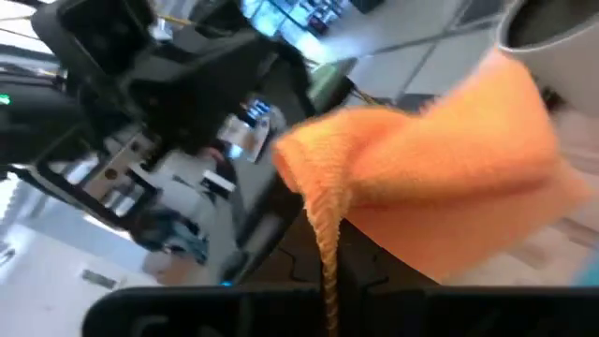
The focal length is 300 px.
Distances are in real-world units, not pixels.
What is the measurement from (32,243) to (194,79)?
199.94 inches

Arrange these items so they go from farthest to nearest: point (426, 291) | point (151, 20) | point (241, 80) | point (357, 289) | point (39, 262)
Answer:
point (39, 262) > point (151, 20) > point (241, 80) > point (357, 289) > point (426, 291)

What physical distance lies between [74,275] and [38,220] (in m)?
0.867

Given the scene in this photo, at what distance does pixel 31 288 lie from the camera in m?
3.671

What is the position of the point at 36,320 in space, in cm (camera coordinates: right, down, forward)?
(-310.3, 179.1, 357.8)

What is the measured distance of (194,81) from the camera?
17.5cm

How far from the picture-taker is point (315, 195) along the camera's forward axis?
0.094m

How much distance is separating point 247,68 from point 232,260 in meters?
0.690

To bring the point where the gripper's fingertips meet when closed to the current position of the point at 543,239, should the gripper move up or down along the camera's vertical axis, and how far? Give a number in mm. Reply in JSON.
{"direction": "down", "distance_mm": 54}

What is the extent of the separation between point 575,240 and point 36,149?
18.30 inches

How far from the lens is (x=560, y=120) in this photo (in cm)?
37.0

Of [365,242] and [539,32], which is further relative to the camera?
[539,32]

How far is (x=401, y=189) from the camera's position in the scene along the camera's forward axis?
11.8 cm

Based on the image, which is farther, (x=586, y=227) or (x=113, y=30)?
(x=586, y=227)

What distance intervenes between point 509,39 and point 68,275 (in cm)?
504.2

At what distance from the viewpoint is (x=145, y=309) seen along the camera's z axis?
35mm

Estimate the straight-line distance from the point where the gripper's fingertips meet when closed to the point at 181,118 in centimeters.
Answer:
12.1

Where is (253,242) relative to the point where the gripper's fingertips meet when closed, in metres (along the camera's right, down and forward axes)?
(-0.124, 0.166, 0.661)

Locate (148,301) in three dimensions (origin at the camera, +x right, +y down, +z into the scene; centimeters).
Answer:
(-1.7, 1.5, 3.5)

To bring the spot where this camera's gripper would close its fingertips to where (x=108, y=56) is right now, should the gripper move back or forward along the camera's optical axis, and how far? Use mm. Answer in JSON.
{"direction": "forward", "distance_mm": 79}

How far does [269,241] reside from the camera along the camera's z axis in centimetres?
72.6

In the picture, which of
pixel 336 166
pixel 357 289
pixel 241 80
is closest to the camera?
pixel 357 289

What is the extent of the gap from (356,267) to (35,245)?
5.177 meters

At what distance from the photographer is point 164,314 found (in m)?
0.036

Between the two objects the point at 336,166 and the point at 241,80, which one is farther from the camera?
the point at 241,80

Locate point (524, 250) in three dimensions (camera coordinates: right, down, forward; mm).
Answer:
(246, 87, 325)

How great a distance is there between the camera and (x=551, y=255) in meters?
0.302
